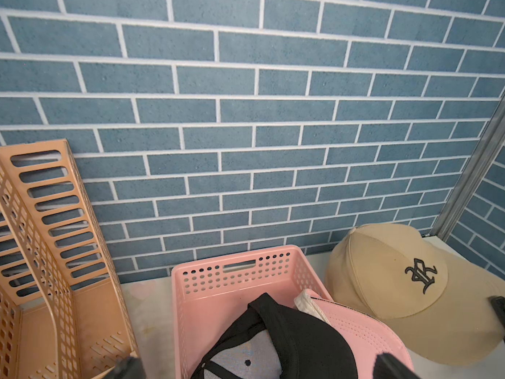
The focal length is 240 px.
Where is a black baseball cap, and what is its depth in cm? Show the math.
Position in the image: (247, 374)
Endpoints: (203, 357), (354, 357)
Size in the image = 354 − 203 = 151 px
Real size ≈ 22.2 cm
Distance from the camera = focal length × real size ÷ size in the image = 240 × 22.2 ÷ 151 = 35.3 cm
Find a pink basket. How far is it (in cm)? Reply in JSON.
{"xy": [220, 283], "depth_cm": 49.0}
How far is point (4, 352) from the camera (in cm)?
35.5
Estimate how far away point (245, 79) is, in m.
0.383
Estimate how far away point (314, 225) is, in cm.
59.7
